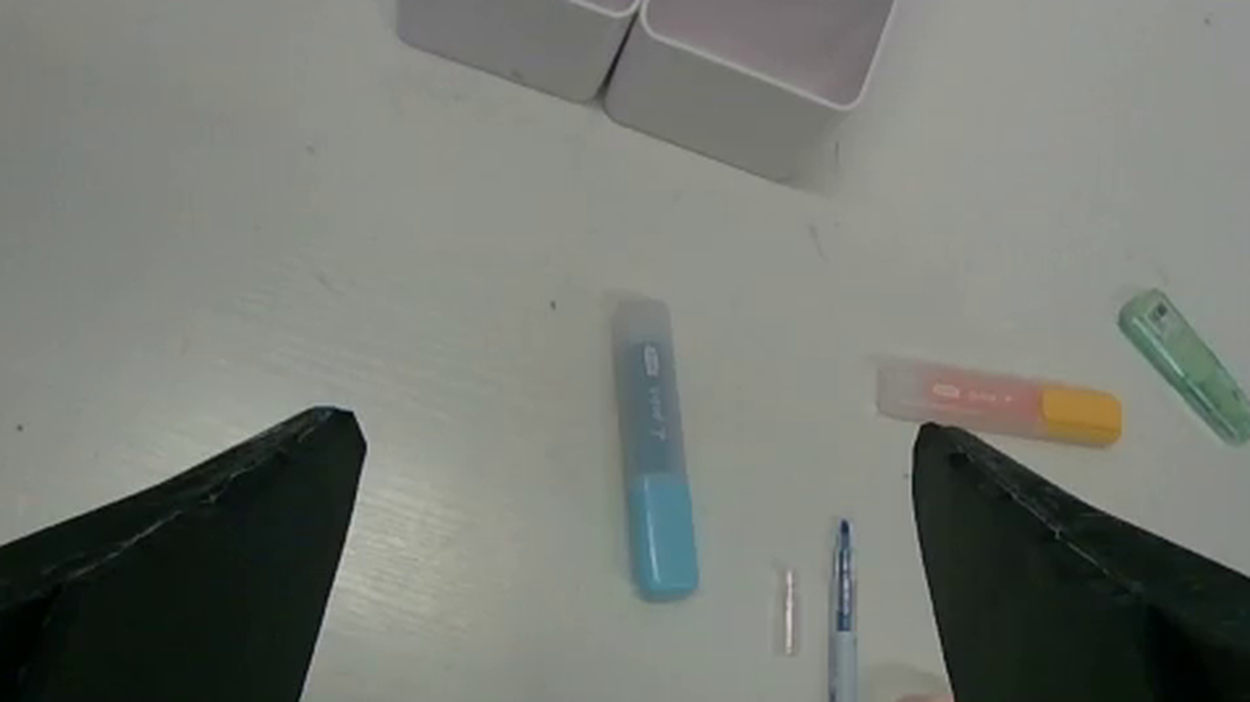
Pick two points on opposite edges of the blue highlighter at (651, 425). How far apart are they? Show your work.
Real span ≈ 12.1 cm
Edge pixels: (639, 299), (668, 599)
Span in pixels = √((668 − 639)² + (599 − 299)²) = 301 px
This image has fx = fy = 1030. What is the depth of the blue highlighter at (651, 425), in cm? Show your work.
Distance from the camera = focal length × real span ÷ span in pixels = 1030 × 12.1 ÷ 301 = 41.4 cm
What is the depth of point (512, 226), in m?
0.426
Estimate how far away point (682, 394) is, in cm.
42.5
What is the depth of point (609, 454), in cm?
40.8
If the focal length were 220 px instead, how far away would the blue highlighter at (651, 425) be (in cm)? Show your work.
Distance from the camera = focal length × real span ÷ span in pixels = 220 × 12.1 ÷ 301 = 8.8 cm
